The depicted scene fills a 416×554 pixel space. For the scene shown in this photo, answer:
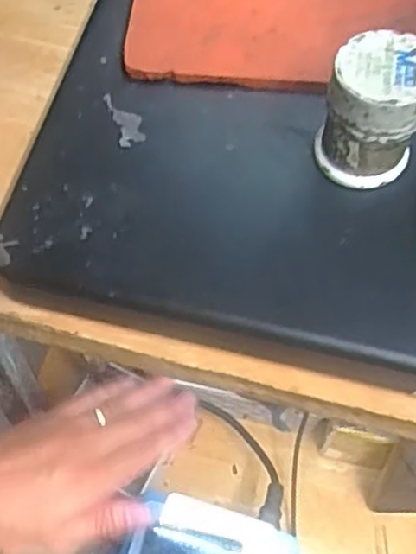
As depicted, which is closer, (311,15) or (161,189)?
(161,189)

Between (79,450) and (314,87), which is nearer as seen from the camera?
(314,87)

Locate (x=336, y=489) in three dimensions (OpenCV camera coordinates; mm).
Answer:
(118, 194, 619)

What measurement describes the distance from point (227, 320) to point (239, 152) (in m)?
0.069

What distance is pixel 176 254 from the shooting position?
25.5 cm

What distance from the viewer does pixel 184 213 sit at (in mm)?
263

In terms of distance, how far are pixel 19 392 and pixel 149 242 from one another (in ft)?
1.098

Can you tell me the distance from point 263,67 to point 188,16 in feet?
0.137

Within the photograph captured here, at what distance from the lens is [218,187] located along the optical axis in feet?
0.877

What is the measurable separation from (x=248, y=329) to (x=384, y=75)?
0.306ft

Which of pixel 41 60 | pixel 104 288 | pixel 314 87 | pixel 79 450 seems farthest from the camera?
pixel 79 450

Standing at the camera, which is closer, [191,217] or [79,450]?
[191,217]

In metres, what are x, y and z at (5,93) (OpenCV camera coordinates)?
(-0.093, -0.083, 0.317)

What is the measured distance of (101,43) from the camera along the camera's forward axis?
303mm

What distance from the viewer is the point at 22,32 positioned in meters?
0.337

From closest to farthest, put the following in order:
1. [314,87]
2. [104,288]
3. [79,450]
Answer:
[104,288] < [314,87] < [79,450]

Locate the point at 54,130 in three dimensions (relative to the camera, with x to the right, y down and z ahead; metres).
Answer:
(-0.062, -0.059, 0.280)

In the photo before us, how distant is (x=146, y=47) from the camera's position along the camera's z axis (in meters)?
0.293

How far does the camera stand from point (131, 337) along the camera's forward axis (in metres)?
0.258

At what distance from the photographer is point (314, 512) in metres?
0.601

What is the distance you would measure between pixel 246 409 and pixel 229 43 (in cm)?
39.0

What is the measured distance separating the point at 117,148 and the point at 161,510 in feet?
0.958

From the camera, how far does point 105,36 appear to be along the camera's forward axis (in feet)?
0.998
